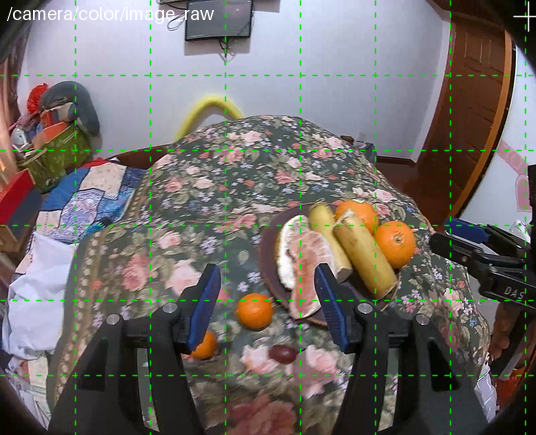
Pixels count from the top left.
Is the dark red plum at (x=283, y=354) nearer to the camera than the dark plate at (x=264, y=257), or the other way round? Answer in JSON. {"result": "dark red plum"}
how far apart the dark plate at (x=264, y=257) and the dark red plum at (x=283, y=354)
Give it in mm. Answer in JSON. {"result_mm": 117}
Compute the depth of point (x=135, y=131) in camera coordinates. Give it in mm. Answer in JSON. {"result_mm": 1159}
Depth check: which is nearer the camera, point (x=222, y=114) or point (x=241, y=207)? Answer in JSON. {"result": "point (x=241, y=207)"}
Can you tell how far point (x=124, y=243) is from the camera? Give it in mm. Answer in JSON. {"result_mm": 252}
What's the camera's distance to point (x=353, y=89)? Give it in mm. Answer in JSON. {"result_mm": 1300}
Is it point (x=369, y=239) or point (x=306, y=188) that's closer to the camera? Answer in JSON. {"result": "point (x=369, y=239)"}
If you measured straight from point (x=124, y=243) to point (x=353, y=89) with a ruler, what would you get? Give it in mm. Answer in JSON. {"result_mm": 1715}
